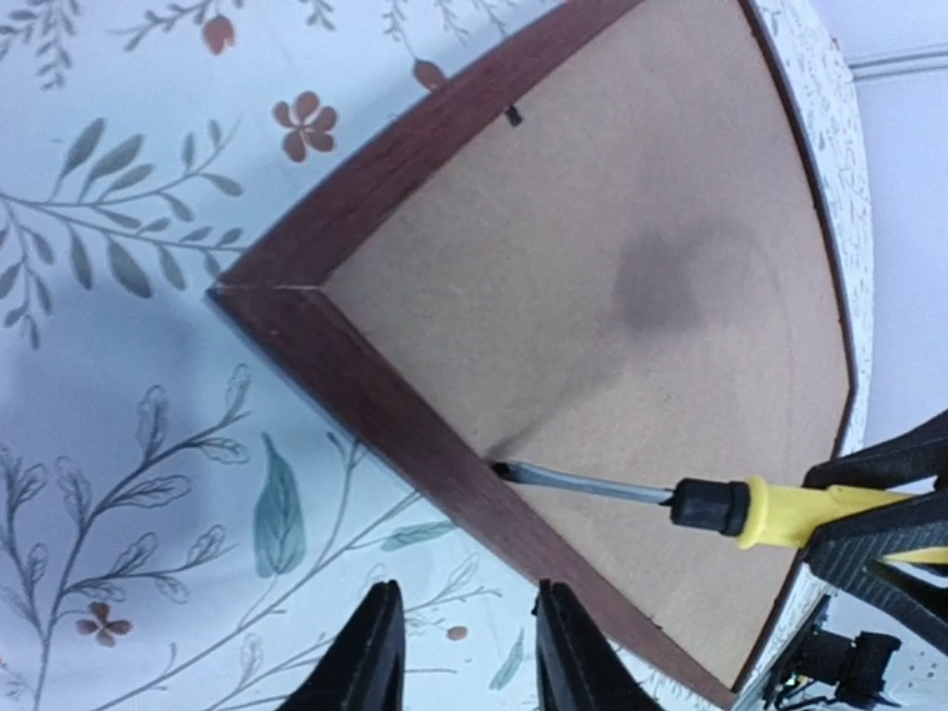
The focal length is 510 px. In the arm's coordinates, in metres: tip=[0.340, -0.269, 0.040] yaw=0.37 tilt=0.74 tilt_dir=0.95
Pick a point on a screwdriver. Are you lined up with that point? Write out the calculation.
Screwdriver: at (756, 511)
Spot straight below the gripper: (383, 540)
Error right in the picture ~ 0.064 m
Error up in the picture ~ 0.012 m
Picture right, in the arm's axes = (cos(yaw), sin(yaw)) = (cos(0.37), sin(0.37)) = (0.932, 0.362)
Picture up, in the arm's axes = (-sin(yaw), cos(yaw)) = (-0.362, 0.932)
Move = error right * picture right + error up * picture up = 0.064 * (0.932, 0.362) + 0.012 * (-0.362, 0.932) = (0.055, 0.034) m
New position = tip + move = (0.340, -0.269) + (0.055, 0.034) = (0.395, -0.235) m
Length of the move = sqrt(0.055**2 + 0.034**2) = 0.065 m
Lined up (within 0.02 m)? 0.065 >= 0.02, so no
